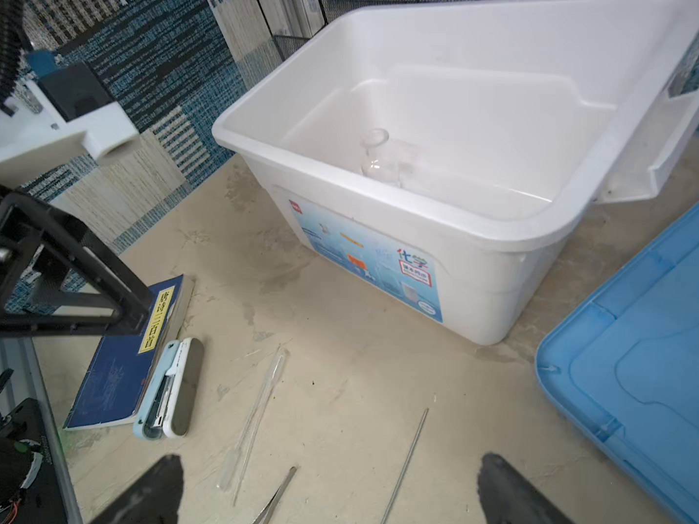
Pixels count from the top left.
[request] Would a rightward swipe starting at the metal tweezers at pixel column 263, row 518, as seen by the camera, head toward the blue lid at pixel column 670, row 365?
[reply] yes
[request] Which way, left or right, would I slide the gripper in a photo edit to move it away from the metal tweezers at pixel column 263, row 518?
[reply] right
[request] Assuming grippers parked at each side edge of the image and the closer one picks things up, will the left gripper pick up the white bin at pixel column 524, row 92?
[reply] no
